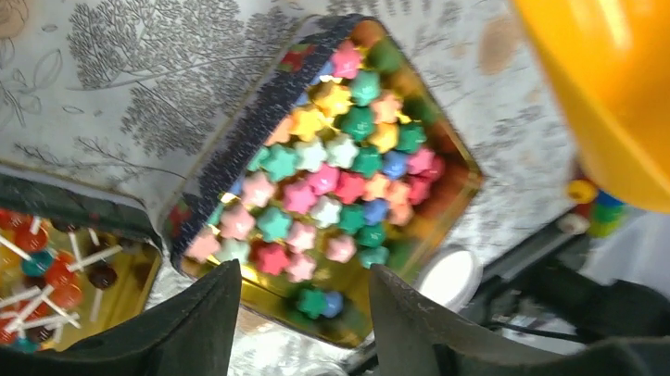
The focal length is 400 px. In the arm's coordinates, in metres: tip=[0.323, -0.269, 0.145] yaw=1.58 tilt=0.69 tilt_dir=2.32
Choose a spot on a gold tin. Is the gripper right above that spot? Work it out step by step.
Gold tin: at (415, 240)
Spot straight below the gripper: (200, 179)
Offset right in the picture ≈ 0.159 m
Offset up in the picture ≈ -0.068 m
Picture right, in the arm's axes = (cos(yaw), sin(yaw)) = (cos(1.58), sin(1.58)) = (-0.009, 1.000)
Picture up, in the arm's axes = (-sin(yaw), cos(yaw)) = (-1.000, -0.009)
Move = offset right · picture right + offset up · picture up = 0.159 · (-0.009, 1.000) + (-0.068) · (-1.000, -0.009) = (0.067, 0.160) m
Target = tip + move = (0.323, -0.269) + (0.067, 0.160) = (0.390, -0.109) m
Distance to move = √(0.067² + 0.160²) = 0.173 m
Lined up (within 0.02 m)? 0.173 ≥ 0.02, so no
